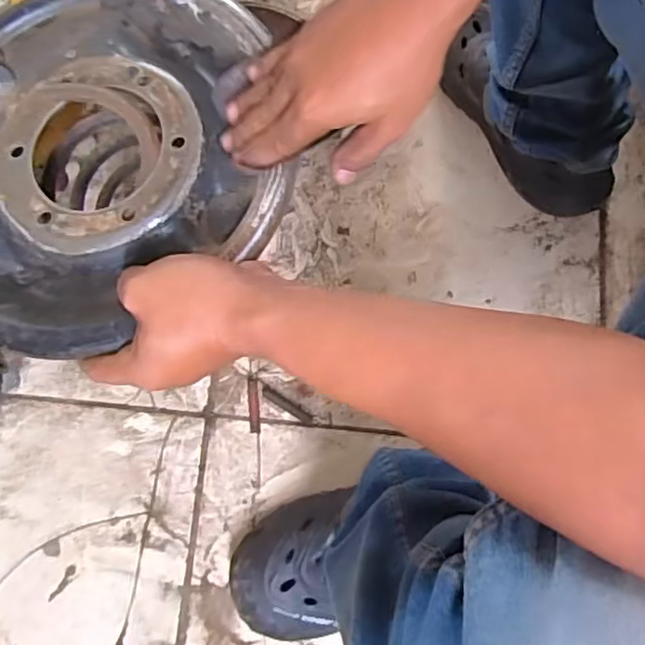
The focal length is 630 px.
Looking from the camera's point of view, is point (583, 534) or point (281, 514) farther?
point (281, 514)

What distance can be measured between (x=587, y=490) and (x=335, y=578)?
0.890 feet

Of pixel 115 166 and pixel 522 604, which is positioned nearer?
pixel 522 604

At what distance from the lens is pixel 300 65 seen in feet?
1.048

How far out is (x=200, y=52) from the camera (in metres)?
0.437

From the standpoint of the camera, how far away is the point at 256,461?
2.256ft

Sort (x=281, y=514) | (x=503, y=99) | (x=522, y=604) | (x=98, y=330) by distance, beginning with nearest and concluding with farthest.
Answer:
(x=522, y=604), (x=98, y=330), (x=503, y=99), (x=281, y=514)

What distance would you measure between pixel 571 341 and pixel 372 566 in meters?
0.226

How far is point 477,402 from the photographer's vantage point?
27.0cm

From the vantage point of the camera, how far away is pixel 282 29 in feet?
2.261

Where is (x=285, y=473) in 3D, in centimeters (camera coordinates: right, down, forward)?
(-3.7, 14.8, 68.5)

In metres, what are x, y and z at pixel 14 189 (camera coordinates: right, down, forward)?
(-0.204, -0.091, 0.416)

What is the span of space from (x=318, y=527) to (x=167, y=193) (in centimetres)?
35.7

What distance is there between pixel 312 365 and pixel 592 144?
40.4 centimetres

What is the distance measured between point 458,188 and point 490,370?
1.530 ft

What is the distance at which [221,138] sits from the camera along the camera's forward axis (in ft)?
1.324

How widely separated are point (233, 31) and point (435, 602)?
35.3 cm

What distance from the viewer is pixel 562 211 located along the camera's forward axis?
64.5cm

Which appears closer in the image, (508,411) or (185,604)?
(508,411)

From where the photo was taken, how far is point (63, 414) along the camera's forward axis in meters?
0.703

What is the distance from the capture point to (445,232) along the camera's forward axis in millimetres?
691

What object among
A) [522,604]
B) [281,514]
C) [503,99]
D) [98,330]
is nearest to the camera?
[522,604]

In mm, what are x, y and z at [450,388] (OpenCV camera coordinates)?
(55, 26, 277)
